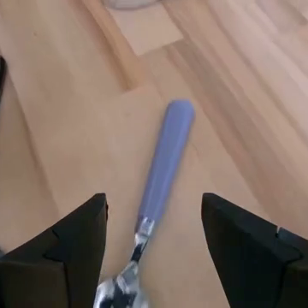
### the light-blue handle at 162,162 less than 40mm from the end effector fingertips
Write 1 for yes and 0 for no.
0

